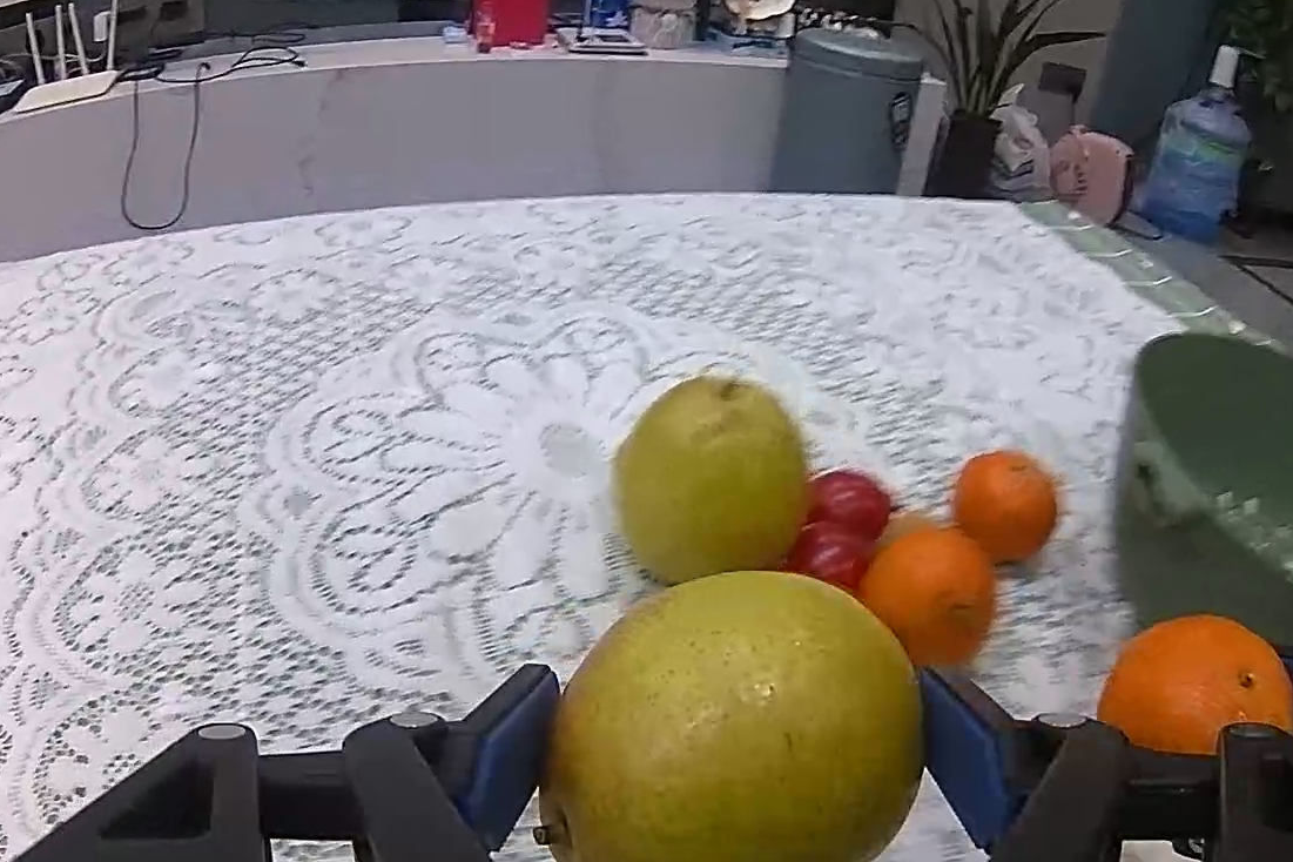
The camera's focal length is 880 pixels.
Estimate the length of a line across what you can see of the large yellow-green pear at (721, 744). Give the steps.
Actual span ≈ 5.8 cm
Edge pixels: (550, 744), (923, 744)
Span in the image = 923 - 550 = 373 px
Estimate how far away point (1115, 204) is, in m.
2.06
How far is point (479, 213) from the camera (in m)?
0.53
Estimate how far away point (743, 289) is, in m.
0.49
